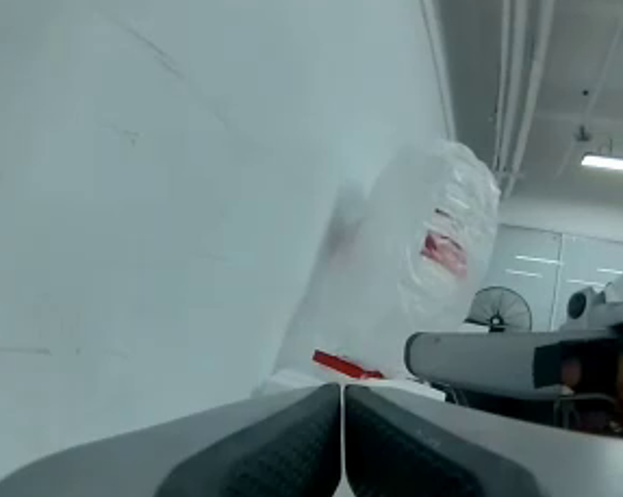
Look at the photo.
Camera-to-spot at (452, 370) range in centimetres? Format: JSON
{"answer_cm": 14.2}

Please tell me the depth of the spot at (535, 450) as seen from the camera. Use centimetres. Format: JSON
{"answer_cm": 6.0}

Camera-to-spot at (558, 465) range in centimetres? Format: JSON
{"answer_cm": 5.3}

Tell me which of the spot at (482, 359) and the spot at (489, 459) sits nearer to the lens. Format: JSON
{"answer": "spot at (489, 459)"}

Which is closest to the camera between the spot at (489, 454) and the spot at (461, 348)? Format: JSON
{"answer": "spot at (489, 454)"}

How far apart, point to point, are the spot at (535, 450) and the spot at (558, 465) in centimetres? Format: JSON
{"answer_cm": 0.7}

